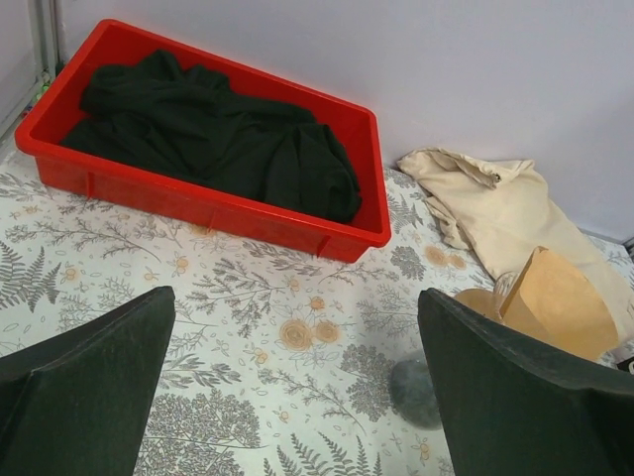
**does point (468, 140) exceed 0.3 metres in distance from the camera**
Yep.

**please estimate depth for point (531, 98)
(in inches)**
It's about 27.5 inches away.

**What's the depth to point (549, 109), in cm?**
The depth is 71.3 centimetres.

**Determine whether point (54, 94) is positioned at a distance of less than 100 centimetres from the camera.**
Yep.

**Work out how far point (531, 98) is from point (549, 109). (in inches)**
About 1.6 inches.

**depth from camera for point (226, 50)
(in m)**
It's about 0.643 metres away.

